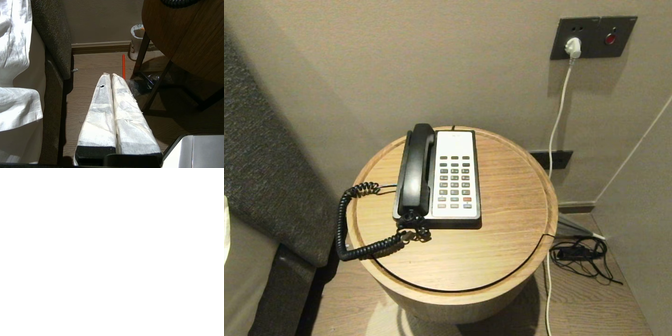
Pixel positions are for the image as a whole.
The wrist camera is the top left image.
**What distance separates the paper cup at (137, 40) from the camera? Answer in a sentence.**
The depth is 80 cm.

**What distance separates pixel (67, 44) from the camera? Answer in a sentence.**
The depth is 72 cm.

**What distance separates pixel (51, 52) from the camera? Answer in a sentence.**
The depth is 53 cm.

**What distance separates pixel (149, 11) from the camera? Answer in a sentence.**
The depth is 38 cm.

**What distance separates pixel (148, 15) from the camera? Answer in a sentence.**
The depth is 39 cm.

